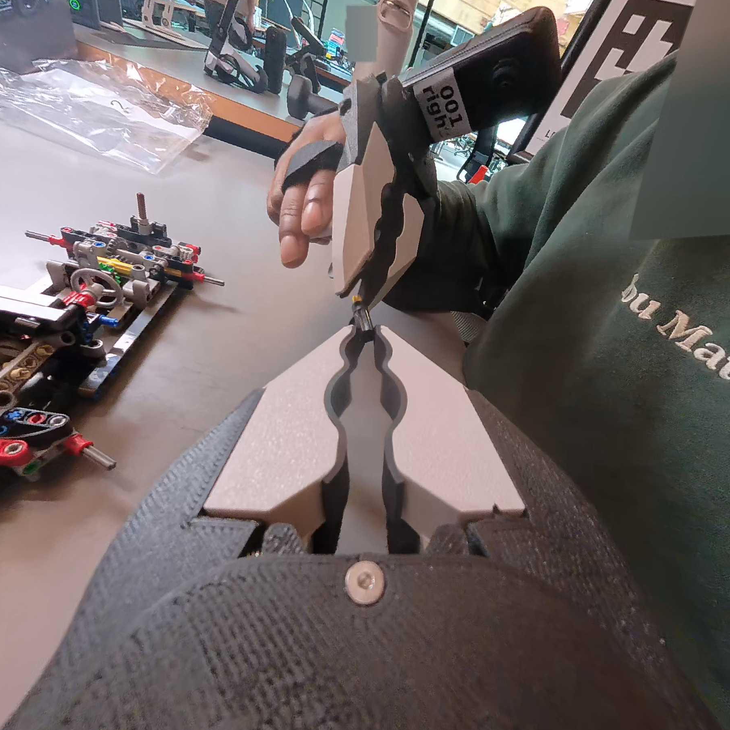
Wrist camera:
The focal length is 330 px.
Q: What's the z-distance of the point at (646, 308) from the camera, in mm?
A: 202 mm
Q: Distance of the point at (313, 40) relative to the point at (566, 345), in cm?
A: 131.0 cm
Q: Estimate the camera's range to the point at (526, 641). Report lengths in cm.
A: 4.5 cm
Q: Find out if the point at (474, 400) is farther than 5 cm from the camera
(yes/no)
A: yes
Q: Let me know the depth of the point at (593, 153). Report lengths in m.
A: 0.270 m
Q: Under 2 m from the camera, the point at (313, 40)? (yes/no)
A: yes
